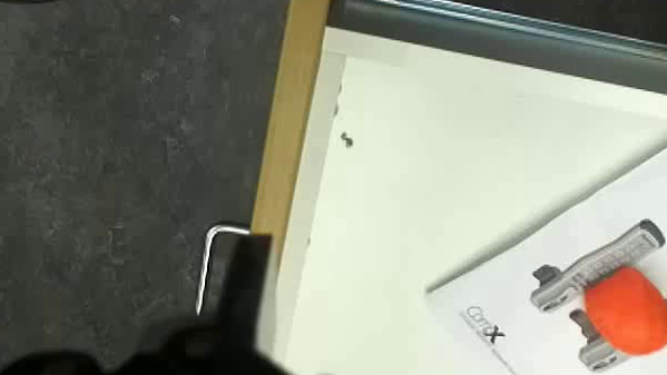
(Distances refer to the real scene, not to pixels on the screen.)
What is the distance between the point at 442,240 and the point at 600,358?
0.14 m

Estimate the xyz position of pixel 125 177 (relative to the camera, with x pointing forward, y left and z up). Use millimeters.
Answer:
(1361, 347, 17)

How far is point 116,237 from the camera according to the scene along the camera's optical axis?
1.41 meters

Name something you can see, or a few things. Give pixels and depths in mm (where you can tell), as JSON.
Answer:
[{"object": "booklet", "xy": [507, 278], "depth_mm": 554}, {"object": "drawer", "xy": [394, 223], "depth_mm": 544}, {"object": "handle", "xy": [206, 256]}]

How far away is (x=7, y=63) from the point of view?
1.29m

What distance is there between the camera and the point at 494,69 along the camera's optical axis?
1.367ft

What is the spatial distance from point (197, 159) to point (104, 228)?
218 mm

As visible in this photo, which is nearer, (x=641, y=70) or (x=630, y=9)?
(x=641, y=70)

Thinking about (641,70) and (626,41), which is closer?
(641,70)

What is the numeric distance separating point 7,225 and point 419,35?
1.17m

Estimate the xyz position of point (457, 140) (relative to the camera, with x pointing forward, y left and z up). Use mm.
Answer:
(519, -79, 30)

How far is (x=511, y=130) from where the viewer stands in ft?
1.69

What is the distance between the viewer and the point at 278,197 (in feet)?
1.36

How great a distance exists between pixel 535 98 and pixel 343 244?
0.519ft

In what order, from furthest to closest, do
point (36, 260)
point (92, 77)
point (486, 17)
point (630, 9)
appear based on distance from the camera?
1. point (36, 260)
2. point (92, 77)
3. point (630, 9)
4. point (486, 17)

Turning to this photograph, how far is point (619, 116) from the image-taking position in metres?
0.51

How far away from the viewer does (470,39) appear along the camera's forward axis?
1.439ft

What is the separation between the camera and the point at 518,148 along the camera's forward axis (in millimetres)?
519
